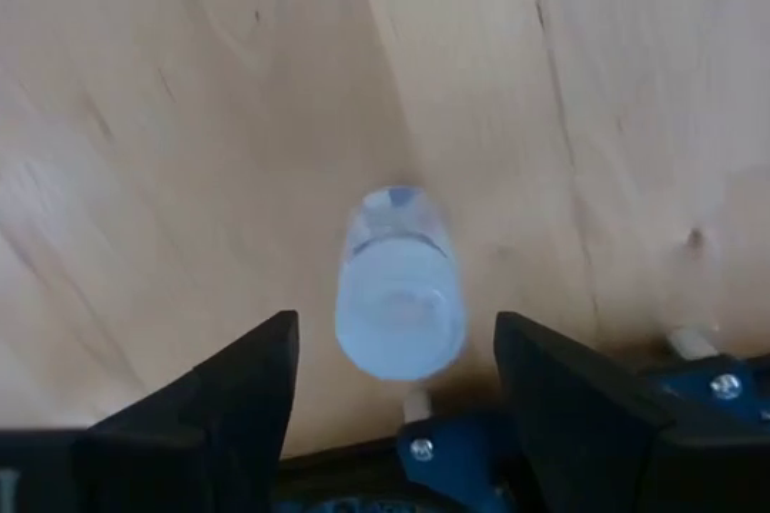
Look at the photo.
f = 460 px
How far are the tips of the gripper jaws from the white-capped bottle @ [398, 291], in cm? 1.1 centimeters.
